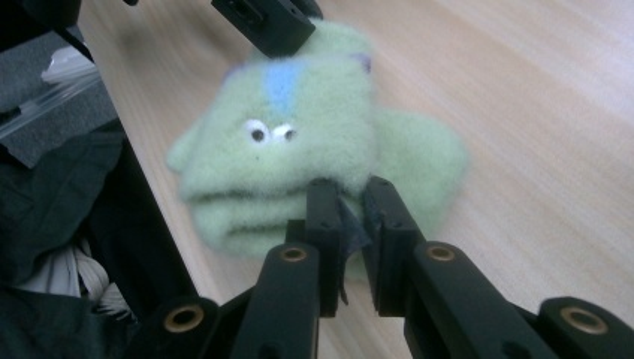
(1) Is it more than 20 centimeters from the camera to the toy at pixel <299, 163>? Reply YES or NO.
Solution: NO.
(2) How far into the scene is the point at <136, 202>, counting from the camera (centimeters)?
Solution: About 25.1 centimeters.
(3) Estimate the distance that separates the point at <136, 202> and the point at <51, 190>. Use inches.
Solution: About 2.9 inches.
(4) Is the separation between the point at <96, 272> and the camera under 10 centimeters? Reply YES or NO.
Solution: NO.
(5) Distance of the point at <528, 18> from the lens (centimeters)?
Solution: About 17.4 centimeters.
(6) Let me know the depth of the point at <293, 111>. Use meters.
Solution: About 0.099 meters.
